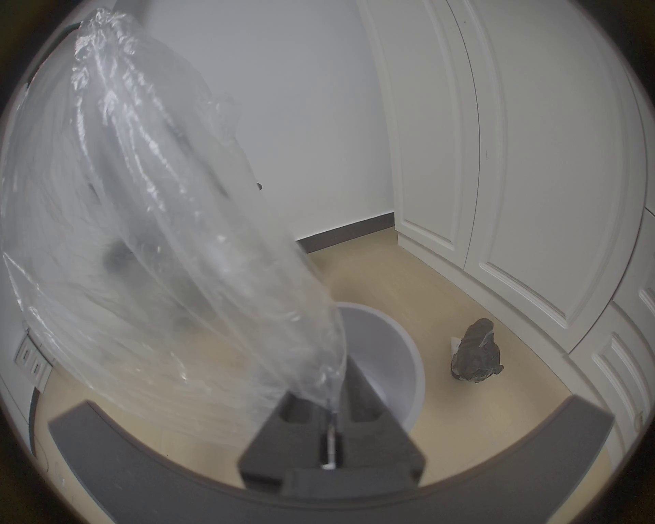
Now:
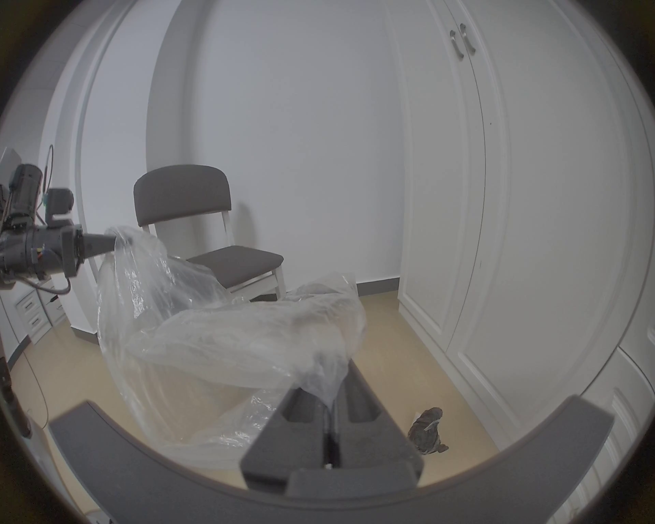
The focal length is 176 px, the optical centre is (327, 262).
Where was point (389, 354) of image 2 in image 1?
[401, 285]
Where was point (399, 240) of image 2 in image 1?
[385, 171]
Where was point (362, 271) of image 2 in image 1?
[351, 209]
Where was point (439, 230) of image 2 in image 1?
[431, 135]
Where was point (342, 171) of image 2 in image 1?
[312, 103]
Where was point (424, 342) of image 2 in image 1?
[434, 268]
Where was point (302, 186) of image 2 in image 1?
[269, 126]
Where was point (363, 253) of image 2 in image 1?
[349, 190]
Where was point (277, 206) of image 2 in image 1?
[246, 152]
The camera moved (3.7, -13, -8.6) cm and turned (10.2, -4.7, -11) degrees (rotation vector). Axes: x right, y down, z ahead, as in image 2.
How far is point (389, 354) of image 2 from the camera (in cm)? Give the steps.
Same point in image 1: (401, 285)
Lens distortion: too large to triangulate
Depth ~ 65.4 cm
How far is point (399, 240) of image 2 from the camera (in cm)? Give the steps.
Same point in image 1: (385, 171)
Lens distortion: too large to triangulate
Depth ~ 98.7 cm
